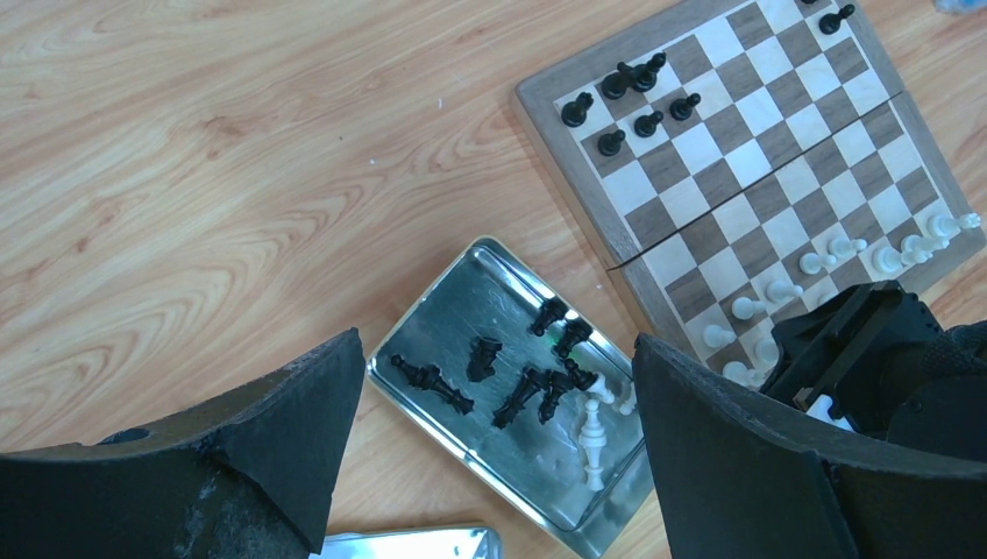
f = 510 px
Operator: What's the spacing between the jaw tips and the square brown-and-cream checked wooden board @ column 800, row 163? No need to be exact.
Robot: 34 centimeters.
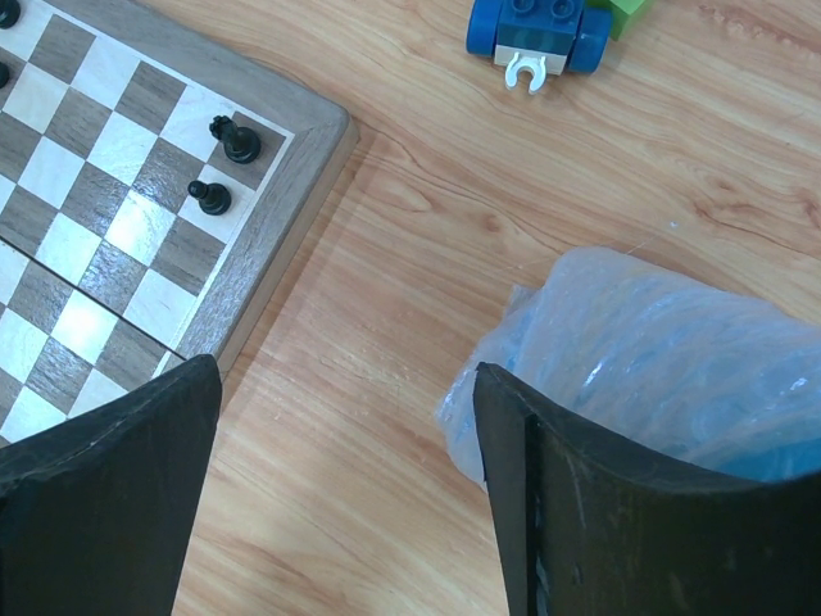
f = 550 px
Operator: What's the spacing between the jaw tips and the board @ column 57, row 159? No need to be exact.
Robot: 23 centimeters.
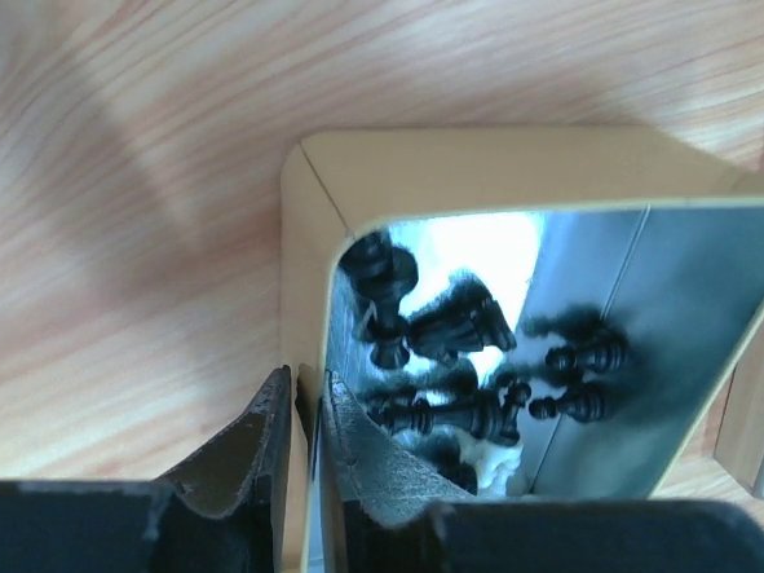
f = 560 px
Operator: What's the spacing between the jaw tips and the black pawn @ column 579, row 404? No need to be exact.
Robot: 10 centimeters.
